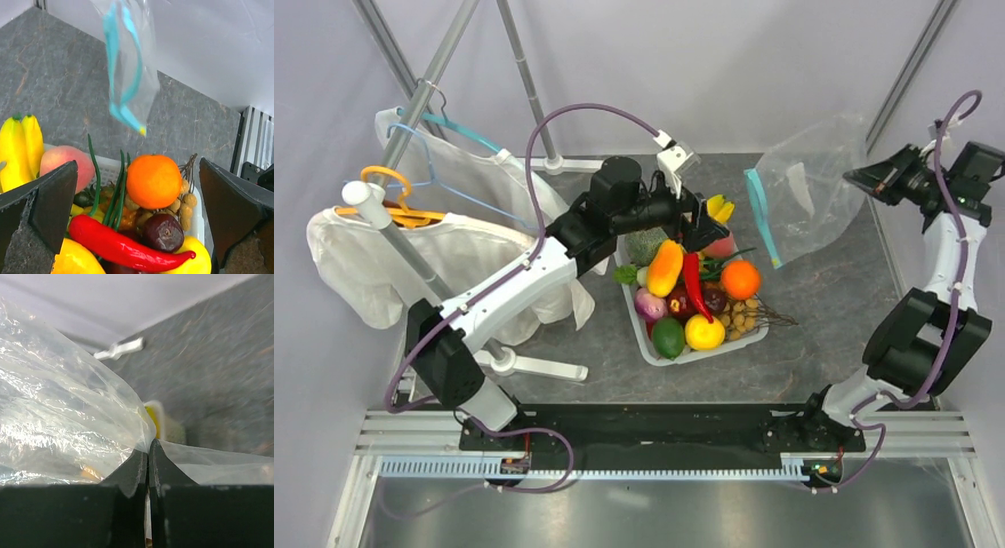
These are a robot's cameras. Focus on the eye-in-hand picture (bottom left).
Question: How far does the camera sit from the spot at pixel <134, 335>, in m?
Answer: 0.790m or so.

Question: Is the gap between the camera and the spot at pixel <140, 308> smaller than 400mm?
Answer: No

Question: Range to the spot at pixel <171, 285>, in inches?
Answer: Roughly 20.9in from the viewpoint.

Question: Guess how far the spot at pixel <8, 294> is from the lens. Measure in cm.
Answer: The camera is 72.2cm from the spot at pixel <8, 294>.

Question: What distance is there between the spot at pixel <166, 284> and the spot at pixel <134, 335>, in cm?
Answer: Roughly 27.3cm.

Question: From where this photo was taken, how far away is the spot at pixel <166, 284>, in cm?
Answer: Looks like 53.2cm.

